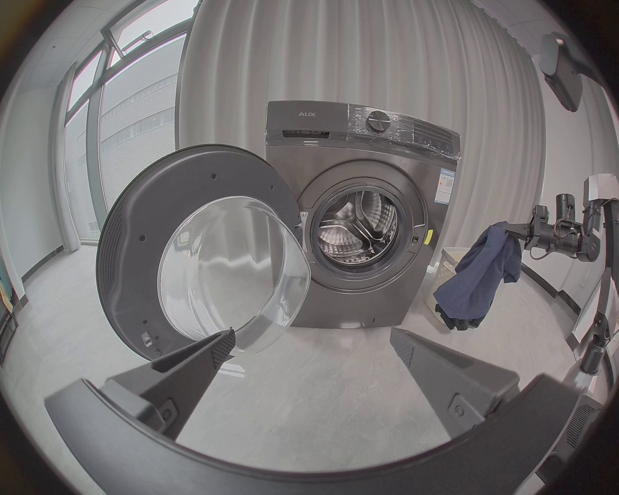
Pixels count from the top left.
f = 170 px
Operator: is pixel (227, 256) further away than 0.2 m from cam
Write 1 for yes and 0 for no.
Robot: 1
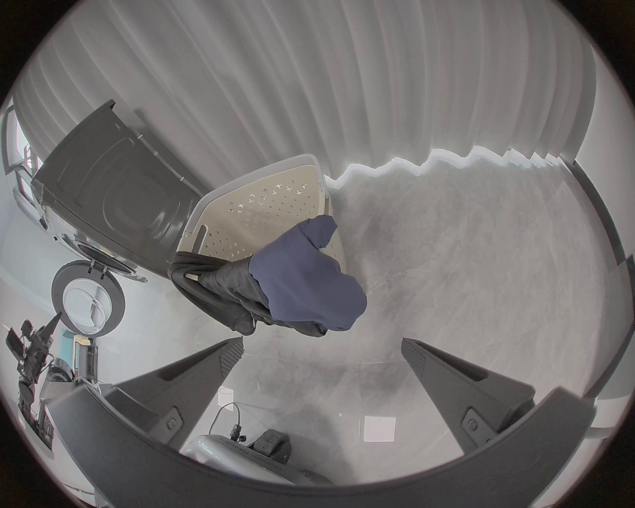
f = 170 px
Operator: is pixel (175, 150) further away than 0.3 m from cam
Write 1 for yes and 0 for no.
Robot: 1
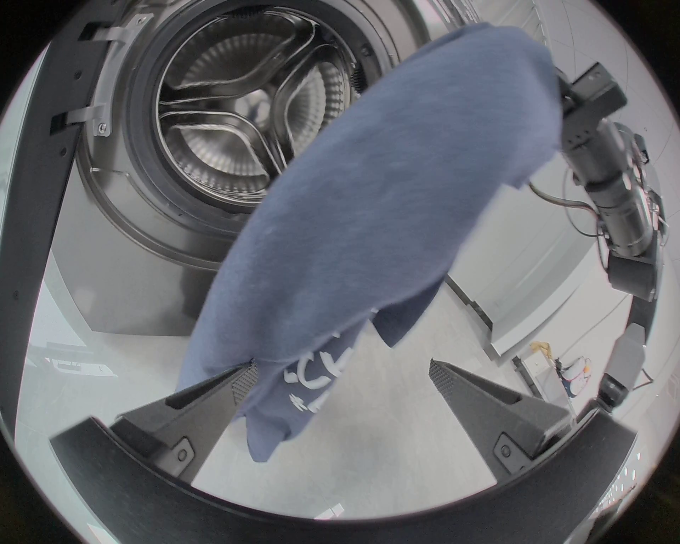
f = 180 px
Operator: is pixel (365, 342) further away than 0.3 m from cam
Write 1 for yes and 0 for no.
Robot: 1
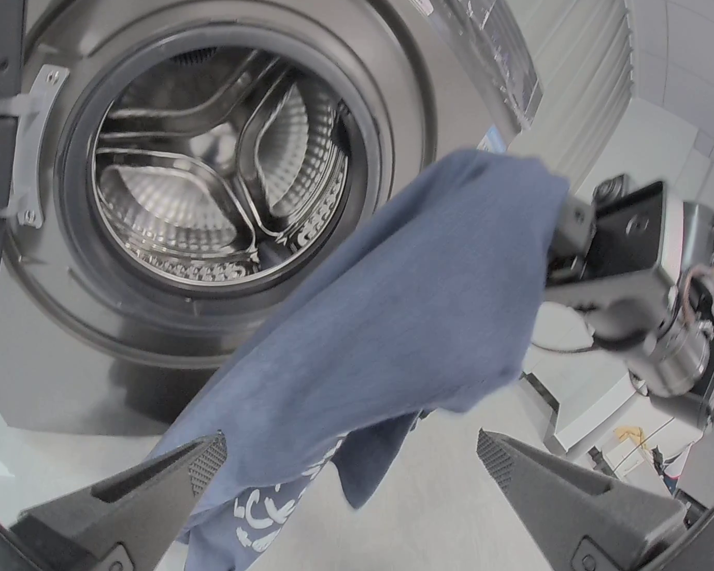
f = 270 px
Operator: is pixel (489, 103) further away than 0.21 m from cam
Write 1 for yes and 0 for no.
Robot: 1
